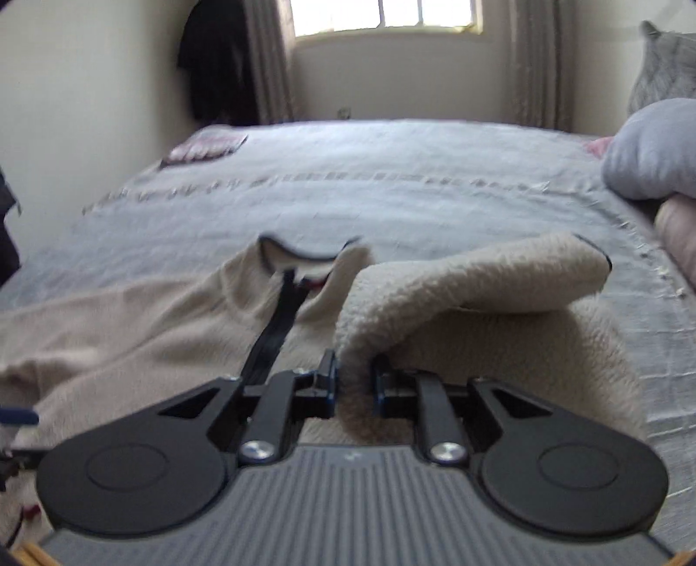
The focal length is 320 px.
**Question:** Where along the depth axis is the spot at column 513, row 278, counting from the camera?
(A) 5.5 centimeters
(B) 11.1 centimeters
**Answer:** B

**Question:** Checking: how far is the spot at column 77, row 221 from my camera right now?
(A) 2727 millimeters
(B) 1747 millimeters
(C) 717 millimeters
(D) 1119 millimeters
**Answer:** C

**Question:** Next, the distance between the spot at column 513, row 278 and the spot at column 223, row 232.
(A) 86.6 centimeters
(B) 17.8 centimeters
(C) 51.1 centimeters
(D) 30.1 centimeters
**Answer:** C

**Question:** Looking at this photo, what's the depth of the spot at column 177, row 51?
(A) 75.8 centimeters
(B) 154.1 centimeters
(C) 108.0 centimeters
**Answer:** B

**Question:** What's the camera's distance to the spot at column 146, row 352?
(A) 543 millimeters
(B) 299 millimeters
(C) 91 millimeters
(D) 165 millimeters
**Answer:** B

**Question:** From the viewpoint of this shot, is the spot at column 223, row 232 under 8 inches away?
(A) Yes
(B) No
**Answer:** B

